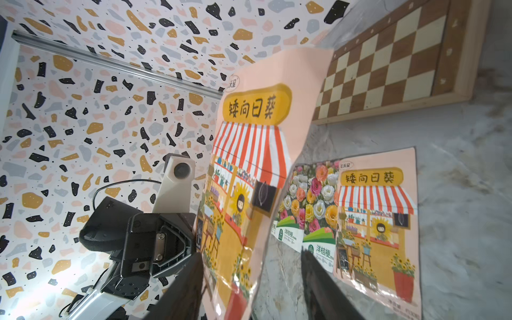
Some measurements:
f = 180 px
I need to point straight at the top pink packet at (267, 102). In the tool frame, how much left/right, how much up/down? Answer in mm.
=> right by 8, up by 68
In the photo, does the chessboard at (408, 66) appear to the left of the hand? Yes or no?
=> No
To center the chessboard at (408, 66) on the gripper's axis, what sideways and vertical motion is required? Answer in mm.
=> right by 175, up by 85
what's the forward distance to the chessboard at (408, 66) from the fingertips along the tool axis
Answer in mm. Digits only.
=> 165
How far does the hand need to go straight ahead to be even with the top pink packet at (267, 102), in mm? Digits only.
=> 45
